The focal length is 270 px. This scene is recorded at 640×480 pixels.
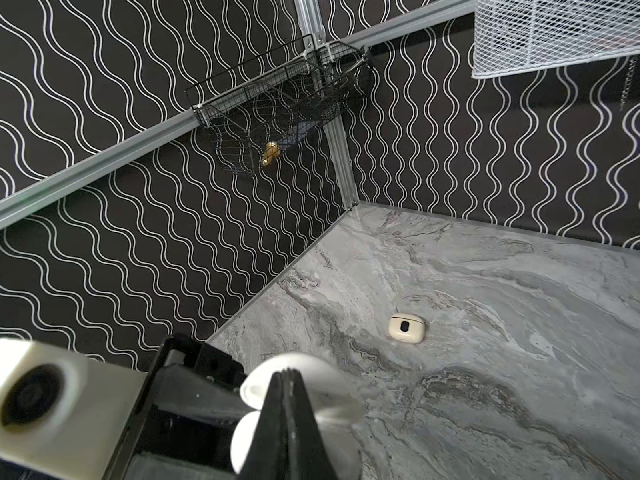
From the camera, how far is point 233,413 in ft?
0.395

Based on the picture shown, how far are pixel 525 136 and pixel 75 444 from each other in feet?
2.269

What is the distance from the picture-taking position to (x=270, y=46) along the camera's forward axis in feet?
1.918

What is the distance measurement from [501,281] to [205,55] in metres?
0.666

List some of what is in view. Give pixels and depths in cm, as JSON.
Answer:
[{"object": "cream case", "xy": [407, 328], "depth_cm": 45.7}]

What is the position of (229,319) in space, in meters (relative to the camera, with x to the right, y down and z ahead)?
(-0.234, 0.191, 0.664)

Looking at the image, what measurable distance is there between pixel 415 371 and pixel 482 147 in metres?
0.435

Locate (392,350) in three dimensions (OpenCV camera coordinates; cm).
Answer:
(11.4, 16.8, 46.0)

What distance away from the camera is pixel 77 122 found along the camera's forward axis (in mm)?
365

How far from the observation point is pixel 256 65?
0.568 metres

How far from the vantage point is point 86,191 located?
15.48 inches

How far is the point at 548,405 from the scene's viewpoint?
1.200 feet

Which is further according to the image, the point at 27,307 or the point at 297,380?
the point at 27,307

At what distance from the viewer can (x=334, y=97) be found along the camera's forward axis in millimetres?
628

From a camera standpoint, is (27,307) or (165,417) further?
(27,307)

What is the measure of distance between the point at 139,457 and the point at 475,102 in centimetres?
66.9

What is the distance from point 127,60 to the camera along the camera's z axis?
1.294ft
